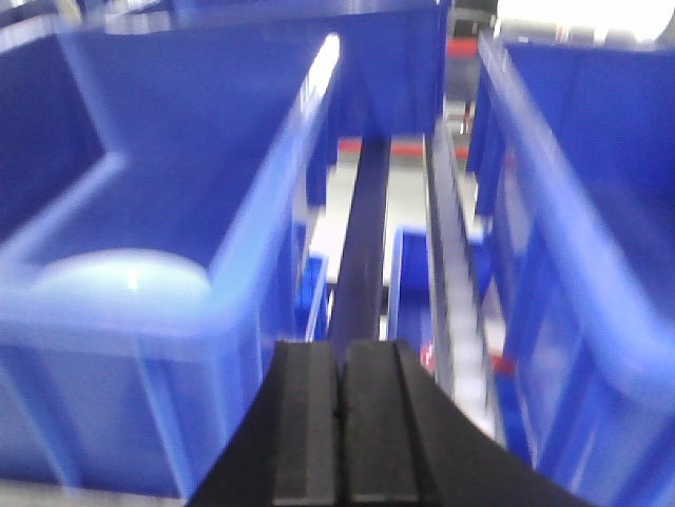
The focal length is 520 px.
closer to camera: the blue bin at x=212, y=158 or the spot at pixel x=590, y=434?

spot at pixel x=590, y=434

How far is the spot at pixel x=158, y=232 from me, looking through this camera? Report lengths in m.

0.542

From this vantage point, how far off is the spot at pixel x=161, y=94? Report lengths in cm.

62.0

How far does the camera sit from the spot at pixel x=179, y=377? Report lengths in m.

0.229

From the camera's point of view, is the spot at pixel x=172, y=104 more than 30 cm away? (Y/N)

Y.

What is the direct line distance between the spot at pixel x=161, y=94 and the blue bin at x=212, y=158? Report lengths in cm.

9.4

